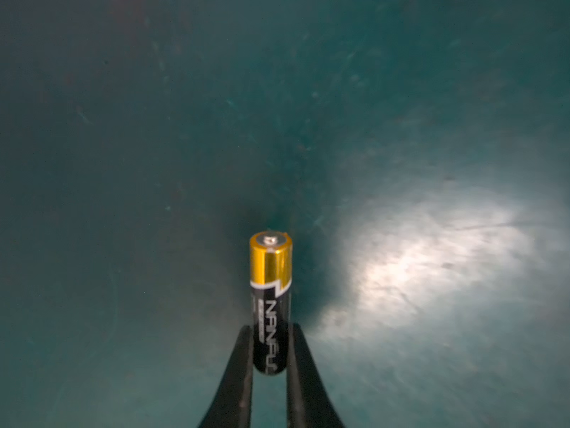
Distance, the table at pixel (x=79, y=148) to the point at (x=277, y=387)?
Roughly 5.0 inches.

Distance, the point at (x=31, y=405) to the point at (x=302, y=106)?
Roughly 8.0 inches.

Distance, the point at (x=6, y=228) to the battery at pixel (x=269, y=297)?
Roughly 4.8 inches.

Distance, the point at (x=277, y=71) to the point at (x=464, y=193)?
Roughly 3.0 inches.

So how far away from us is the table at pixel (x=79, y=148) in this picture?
Roughly 3.5 inches.

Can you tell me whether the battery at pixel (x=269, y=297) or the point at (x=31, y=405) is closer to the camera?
The battery at pixel (x=269, y=297).

